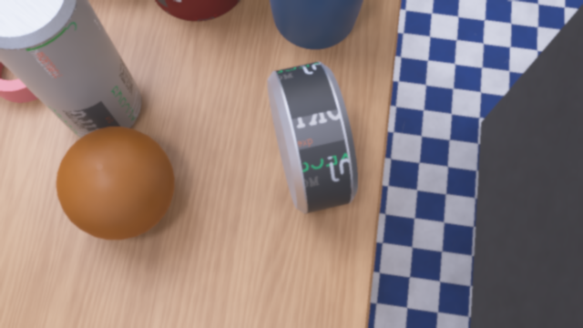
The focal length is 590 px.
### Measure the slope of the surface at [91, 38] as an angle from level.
~90°

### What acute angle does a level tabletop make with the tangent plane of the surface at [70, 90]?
~90°

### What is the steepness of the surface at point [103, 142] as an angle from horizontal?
~27°

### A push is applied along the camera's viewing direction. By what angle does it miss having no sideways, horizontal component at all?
~17°

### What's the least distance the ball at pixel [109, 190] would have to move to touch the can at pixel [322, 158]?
~6.6 cm

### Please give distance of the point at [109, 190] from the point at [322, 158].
~11.5 cm

